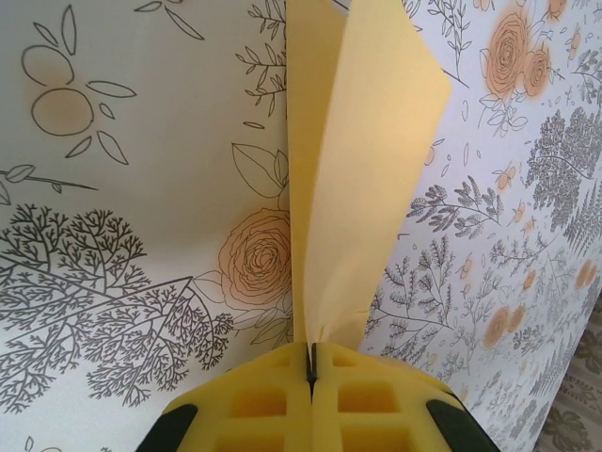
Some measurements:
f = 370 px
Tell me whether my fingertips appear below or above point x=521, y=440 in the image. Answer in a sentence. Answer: In the image, the fingertips are above point x=521, y=440.
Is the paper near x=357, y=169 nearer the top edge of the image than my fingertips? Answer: Yes.
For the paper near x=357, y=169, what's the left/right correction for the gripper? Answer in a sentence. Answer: I need to move sideways to line up with the paper near x=357, y=169, and the move is 17 millimeters right.
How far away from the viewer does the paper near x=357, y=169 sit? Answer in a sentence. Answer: The camera is separated from the paper near x=357, y=169 by 129 millimeters.
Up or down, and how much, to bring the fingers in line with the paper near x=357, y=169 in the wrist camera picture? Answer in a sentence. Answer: In the eye-in-hand camera, the up/down gap between the gripper's aim and the paper near x=357, y=169 is 33 millimeters up.
